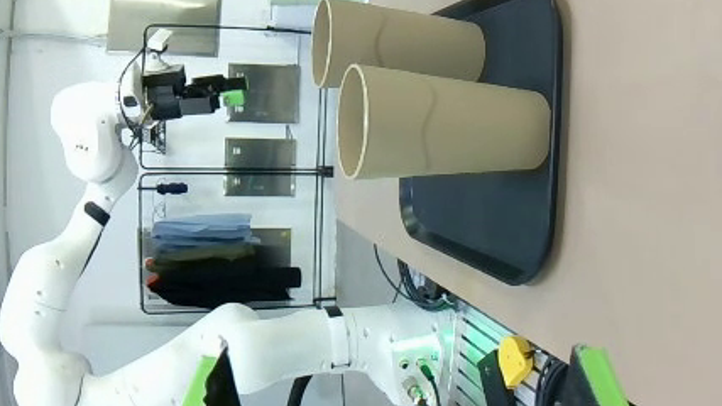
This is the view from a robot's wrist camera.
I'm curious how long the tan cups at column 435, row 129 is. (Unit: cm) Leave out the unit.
17.1

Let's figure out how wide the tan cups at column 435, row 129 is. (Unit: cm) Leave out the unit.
7.3

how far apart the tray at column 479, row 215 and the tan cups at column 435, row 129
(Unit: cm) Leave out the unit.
18.5

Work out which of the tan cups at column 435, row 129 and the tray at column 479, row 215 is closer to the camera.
tan cups

